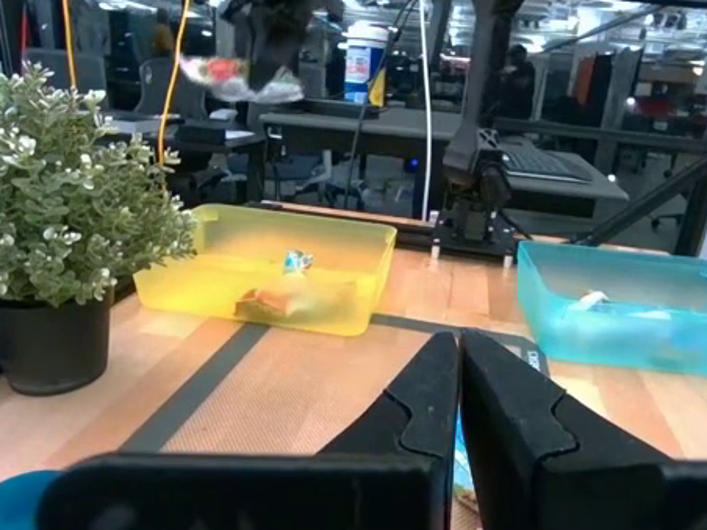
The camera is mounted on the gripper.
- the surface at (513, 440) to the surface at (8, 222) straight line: 0.32 m
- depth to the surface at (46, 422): 0.36 m
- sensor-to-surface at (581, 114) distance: 2.93 m
